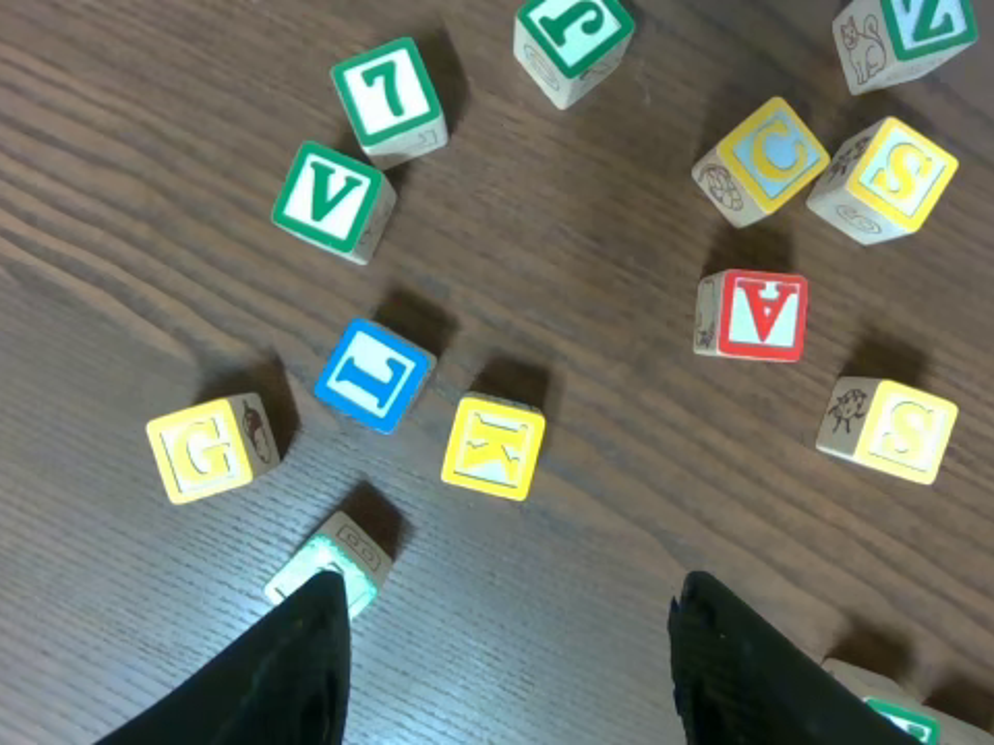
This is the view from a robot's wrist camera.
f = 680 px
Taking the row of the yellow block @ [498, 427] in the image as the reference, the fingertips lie below it.
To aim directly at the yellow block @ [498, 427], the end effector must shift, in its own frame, down.
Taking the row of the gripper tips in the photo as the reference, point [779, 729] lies below it.
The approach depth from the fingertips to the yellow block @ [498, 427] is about 0.125 meters.
